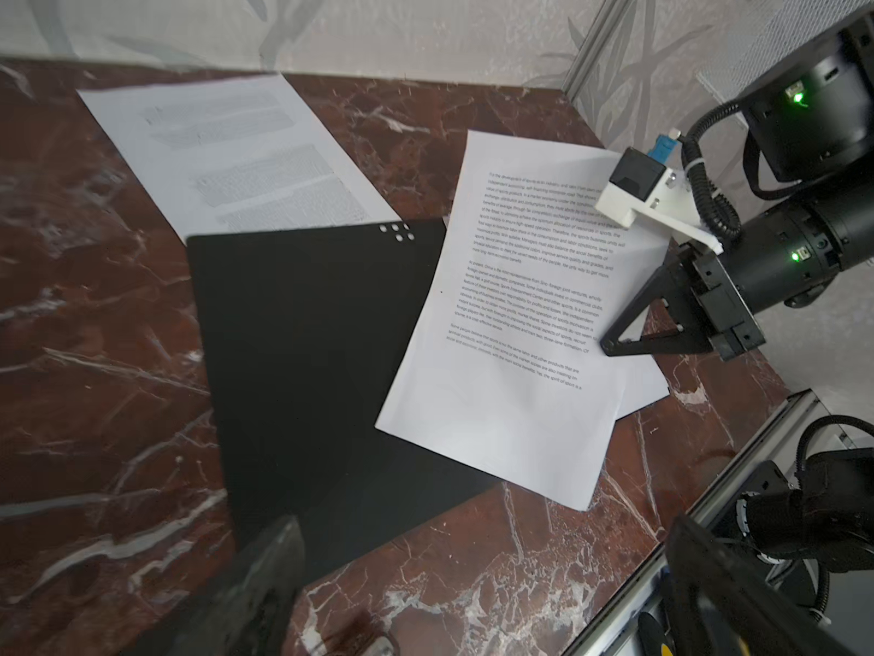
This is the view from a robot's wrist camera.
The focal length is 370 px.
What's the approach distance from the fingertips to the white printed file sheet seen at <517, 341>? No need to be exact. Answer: 24 centimetres
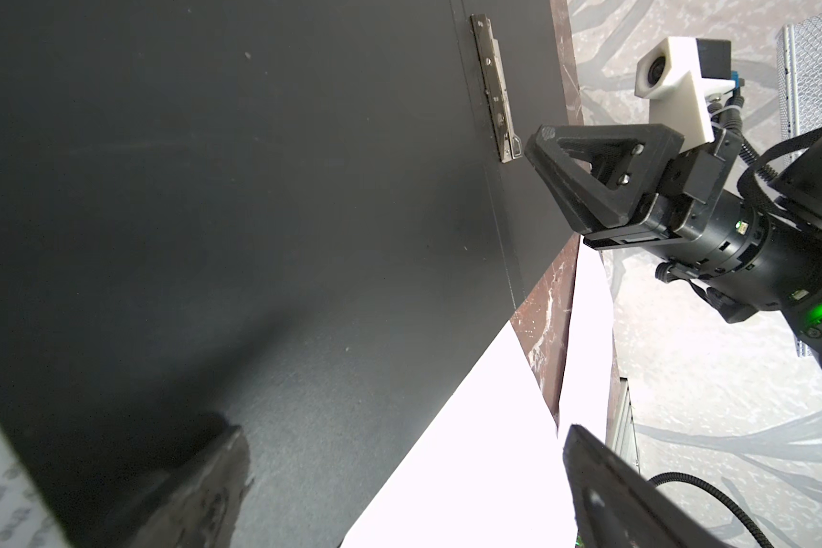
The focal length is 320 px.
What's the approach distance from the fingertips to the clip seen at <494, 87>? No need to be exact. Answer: 21 centimetres
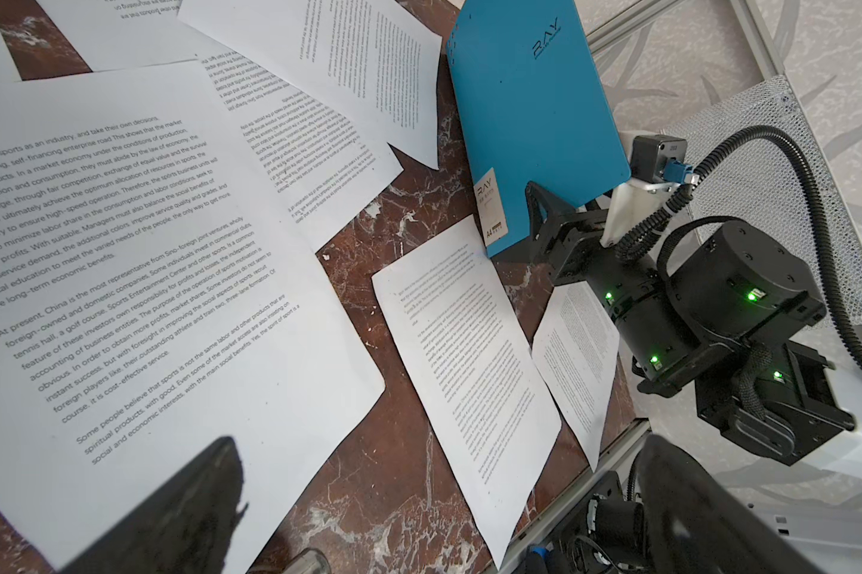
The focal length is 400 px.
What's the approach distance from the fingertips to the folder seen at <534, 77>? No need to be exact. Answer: 37 centimetres
